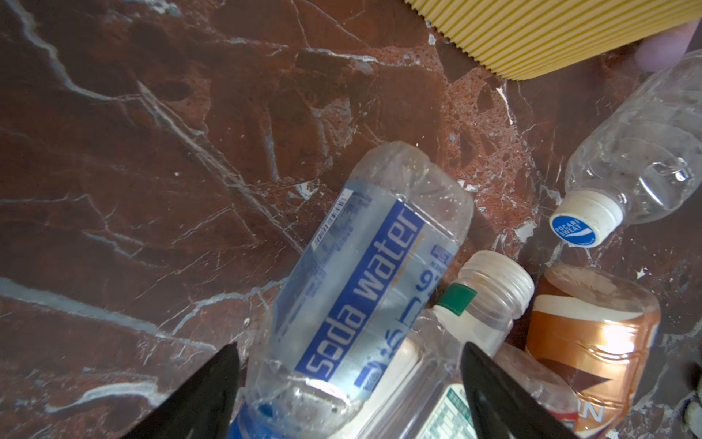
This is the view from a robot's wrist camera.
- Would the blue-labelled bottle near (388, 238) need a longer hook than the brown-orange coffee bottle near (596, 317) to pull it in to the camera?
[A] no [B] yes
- [A] no
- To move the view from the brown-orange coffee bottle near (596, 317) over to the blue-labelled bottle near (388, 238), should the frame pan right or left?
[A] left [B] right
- [A] left
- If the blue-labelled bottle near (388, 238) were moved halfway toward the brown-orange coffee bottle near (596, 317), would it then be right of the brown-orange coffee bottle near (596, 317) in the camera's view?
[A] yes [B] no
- [B] no
